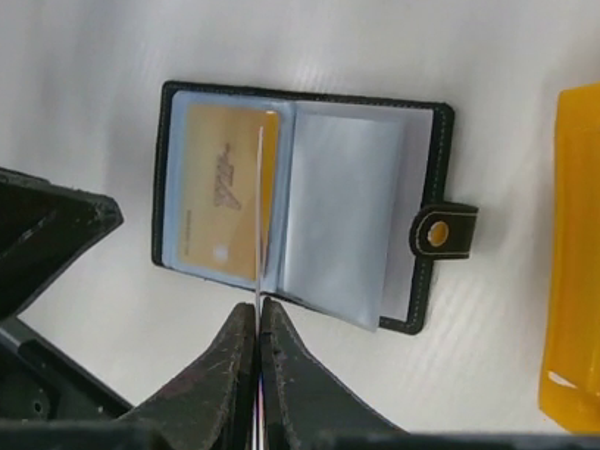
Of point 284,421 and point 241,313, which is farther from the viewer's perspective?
point 241,313

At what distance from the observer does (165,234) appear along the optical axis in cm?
31.6

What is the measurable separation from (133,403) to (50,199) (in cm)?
16.9

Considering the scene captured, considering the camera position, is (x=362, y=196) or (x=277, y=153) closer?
(x=362, y=196)

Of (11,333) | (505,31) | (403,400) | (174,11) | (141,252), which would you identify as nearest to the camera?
(505,31)

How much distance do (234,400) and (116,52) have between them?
0.959 ft

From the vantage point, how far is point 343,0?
26.7 cm

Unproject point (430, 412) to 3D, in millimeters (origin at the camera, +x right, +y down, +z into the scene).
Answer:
(61, 88, 270)

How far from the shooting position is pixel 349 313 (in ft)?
0.853

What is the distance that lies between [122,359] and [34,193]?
0.506 ft

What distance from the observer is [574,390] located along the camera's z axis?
0.209 meters

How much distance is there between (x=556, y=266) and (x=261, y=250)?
0.138m

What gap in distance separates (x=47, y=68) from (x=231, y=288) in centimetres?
18.5

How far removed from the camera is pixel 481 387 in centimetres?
25.8

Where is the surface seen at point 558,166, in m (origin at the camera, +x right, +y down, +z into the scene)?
(0.091, -0.021, 0.208)

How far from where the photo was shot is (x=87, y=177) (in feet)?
1.150

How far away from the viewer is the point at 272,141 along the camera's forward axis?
0.921 ft

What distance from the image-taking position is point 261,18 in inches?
11.29

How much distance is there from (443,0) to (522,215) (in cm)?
9.7

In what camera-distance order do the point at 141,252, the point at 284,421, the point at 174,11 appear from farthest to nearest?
the point at 141,252 > the point at 174,11 > the point at 284,421

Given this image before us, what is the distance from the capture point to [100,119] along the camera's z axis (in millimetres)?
340

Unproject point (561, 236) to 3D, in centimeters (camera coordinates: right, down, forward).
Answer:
(9.2, 0.4, 20.7)

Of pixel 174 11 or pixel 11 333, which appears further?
pixel 11 333
